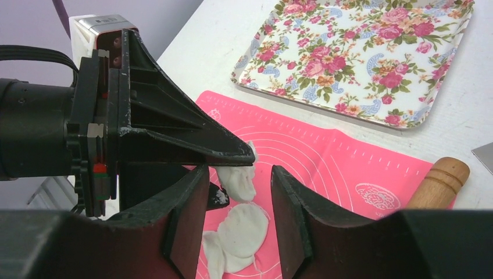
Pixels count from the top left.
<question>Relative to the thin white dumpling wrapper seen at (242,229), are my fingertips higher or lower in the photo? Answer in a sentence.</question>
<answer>The fingertips are higher in the photo.</answer>
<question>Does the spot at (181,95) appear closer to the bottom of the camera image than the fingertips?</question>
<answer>No.</answer>
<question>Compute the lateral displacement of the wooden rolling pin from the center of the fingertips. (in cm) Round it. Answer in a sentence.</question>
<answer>Measured sideways from the fingers, the position of the wooden rolling pin is 19 cm right.</answer>
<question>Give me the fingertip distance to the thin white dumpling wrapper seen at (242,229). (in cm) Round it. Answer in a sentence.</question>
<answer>The distance from the fingertips to the thin white dumpling wrapper seen at (242,229) is 19 cm.</answer>
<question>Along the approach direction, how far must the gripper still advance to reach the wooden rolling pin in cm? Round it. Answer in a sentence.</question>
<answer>The fingertips would draw level with the wooden rolling pin after a forward move of 4 cm.</answer>
